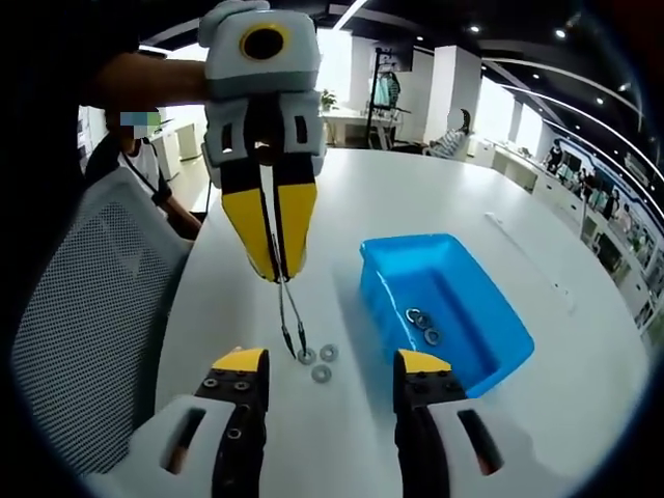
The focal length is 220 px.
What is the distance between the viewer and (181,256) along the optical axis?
0.823ft

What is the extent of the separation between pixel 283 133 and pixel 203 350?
190 millimetres

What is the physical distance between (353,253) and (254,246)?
0.19 m

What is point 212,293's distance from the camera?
0.702 feet

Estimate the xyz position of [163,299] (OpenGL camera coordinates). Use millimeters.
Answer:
(-209, -56, -205)

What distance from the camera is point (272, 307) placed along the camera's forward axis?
0.21 m

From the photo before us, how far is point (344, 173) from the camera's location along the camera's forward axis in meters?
0.50

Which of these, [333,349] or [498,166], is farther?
[498,166]

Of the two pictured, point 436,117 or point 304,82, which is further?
point 436,117

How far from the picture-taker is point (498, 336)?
15.9cm

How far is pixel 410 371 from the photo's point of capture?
0.265ft

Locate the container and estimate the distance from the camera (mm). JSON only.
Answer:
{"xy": [488, 343], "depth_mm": 170}

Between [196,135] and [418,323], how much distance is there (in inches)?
170.21

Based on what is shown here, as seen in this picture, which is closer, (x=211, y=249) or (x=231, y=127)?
(x=231, y=127)

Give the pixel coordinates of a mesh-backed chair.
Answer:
[94, 343]

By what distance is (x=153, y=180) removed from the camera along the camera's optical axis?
550 millimetres

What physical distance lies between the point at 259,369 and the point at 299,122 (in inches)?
5.50

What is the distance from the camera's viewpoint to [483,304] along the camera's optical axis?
7.26 inches

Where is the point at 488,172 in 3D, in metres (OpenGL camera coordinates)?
(0.709, 0.372, -0.773)
